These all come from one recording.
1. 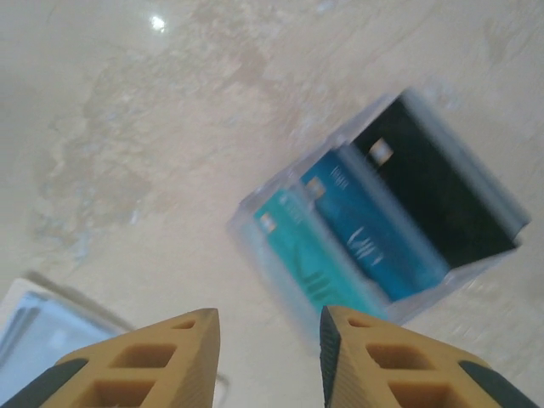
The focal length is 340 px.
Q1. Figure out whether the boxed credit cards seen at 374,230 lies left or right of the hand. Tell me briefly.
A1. Should be right.

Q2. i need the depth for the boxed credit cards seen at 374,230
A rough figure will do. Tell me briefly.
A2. Depth: 176 millimetres.

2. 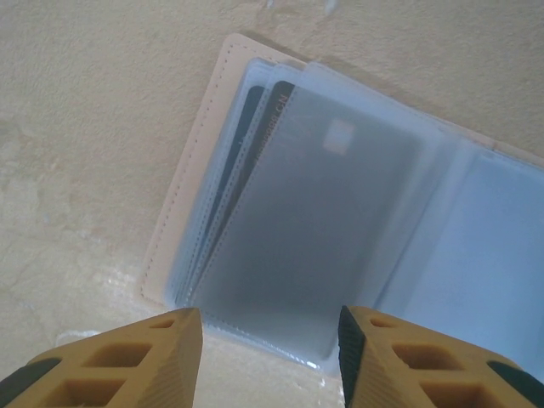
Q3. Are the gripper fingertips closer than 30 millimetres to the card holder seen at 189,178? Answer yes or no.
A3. No.

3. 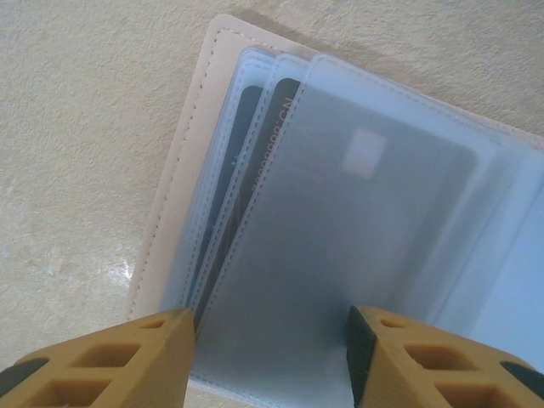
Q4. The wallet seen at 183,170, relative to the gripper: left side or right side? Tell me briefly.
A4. Should be left.

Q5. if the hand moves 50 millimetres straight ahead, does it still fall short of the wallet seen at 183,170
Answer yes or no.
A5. No.

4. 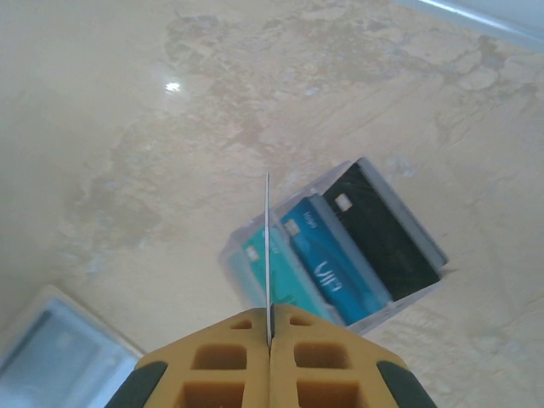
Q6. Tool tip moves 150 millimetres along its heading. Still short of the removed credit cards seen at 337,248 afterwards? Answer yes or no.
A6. No.

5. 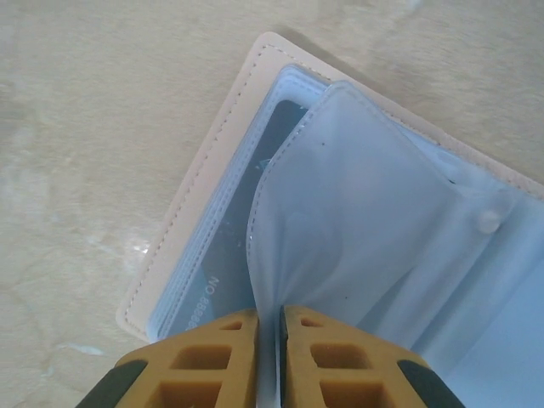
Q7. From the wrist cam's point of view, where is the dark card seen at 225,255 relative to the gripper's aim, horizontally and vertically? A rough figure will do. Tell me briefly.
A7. 15 millimetres left and 11 millimetres up, then it's aligned.

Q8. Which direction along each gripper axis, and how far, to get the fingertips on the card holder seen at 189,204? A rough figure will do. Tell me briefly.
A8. Approximately 28 millimetres left, 22 millimetres up and 30 millimetres forward.

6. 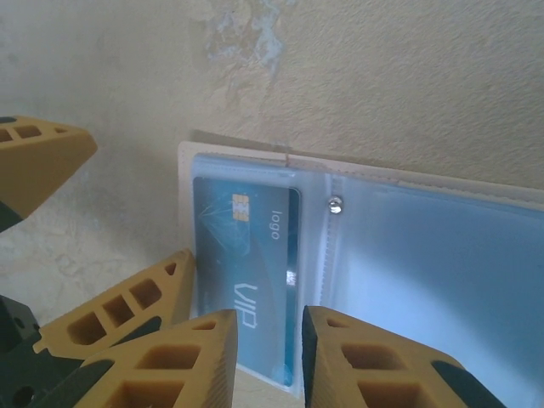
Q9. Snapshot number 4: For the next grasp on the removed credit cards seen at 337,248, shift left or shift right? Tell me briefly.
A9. From what I can see, right.

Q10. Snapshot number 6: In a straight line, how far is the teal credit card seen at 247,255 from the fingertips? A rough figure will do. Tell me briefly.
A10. I estimate 49 millimetres.

